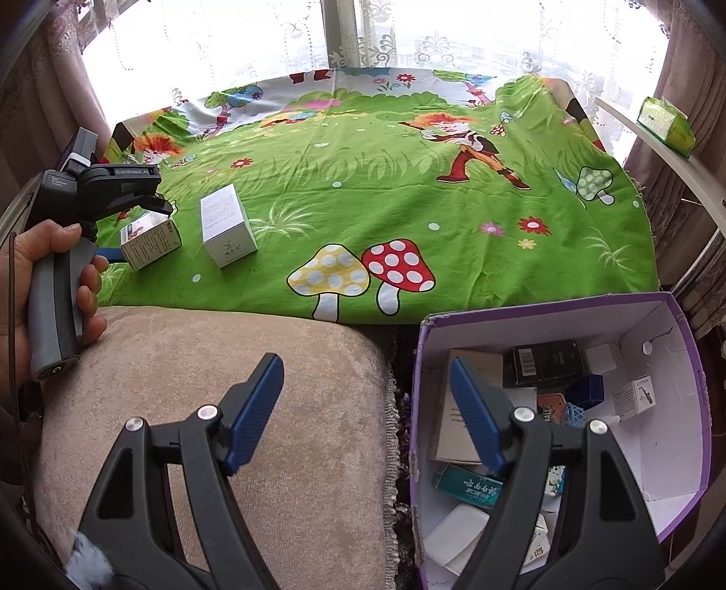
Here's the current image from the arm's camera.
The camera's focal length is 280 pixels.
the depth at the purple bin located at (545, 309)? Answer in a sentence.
That's 18.1 centimetres.
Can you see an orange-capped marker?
No.
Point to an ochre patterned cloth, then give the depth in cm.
I can't spot any ochre patterned cloth.
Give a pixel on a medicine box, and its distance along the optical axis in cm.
(150, 241), 23.0 centimetres
